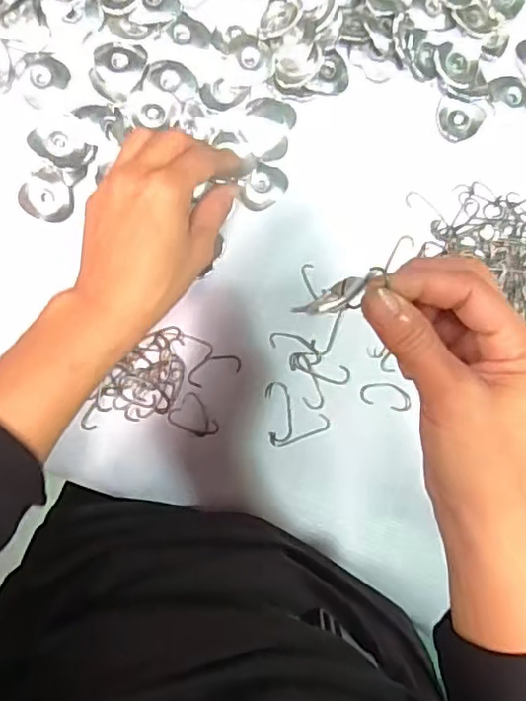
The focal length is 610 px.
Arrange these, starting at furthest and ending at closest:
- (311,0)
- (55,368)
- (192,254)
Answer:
(311,0) > (192,254) > (55,368)

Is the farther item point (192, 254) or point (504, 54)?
point (504, 54)

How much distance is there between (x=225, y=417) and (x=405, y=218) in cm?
19.6

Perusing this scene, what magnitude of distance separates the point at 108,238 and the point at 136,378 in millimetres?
133

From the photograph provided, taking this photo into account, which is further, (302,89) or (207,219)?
(302,89)

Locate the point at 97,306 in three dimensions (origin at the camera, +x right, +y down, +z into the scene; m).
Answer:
(-0.085, -0.023, 0.318)

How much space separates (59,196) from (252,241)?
0.441 feet

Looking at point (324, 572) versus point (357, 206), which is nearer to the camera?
point (324, 572)

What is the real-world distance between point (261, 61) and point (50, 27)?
0.143 metres

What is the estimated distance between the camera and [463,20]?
44.7cm

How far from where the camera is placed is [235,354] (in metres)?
0.441

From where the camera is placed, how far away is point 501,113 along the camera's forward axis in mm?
453

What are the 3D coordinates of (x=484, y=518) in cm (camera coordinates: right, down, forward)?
(8.8, 6.7, 24.2)

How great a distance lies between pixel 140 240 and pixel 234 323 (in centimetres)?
13.5

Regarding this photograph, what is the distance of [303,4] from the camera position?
1.406 feet

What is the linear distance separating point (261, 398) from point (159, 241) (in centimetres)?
16.0

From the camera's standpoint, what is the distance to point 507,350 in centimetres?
24.6

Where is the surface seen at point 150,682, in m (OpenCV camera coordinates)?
(-0.049, 0.144, 0.269)

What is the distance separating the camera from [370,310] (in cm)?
25.0

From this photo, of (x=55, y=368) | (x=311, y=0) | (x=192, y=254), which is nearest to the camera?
(x=55, y=368)

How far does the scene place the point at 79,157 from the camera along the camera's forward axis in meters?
0.417

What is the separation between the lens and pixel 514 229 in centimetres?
45.6

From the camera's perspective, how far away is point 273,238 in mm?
443
